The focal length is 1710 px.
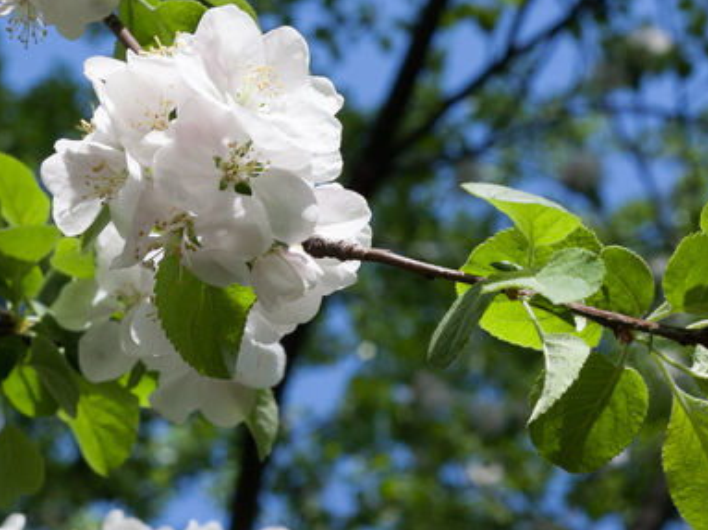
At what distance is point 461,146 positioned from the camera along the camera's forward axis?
27.0 feet

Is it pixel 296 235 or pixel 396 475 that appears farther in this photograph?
pixel 396 475

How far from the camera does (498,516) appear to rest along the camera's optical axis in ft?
27.5

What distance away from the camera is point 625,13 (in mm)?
6961

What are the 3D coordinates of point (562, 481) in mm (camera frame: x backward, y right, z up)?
(-9594, 1103, -1168)

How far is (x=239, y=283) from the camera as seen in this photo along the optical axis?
147cm

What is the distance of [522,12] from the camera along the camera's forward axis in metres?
6.12

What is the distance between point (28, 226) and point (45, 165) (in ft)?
1.93

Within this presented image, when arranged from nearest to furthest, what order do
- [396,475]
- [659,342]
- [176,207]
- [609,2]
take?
[176,207], [659,342], [609,2], [396,475]

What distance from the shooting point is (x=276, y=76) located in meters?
1.51

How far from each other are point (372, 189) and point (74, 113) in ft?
9.35

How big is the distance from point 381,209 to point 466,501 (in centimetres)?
159

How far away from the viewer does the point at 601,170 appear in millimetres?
10207

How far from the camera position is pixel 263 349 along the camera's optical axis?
5.83 feet

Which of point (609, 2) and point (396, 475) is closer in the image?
point (609, 2)

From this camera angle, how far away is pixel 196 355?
1.55 metres

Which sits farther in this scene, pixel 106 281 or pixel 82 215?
pixel 106 281

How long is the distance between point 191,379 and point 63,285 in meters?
0.27

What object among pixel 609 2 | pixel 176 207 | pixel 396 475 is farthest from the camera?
pixel 396 475

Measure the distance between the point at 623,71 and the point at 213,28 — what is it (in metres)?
6.74

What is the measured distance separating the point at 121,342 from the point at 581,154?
8558 mm

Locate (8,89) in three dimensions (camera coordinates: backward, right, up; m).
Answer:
(-8.64, -1.76, 0.90)

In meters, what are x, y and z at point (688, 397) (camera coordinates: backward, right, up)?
(-1.64, 0.30, -0.12)
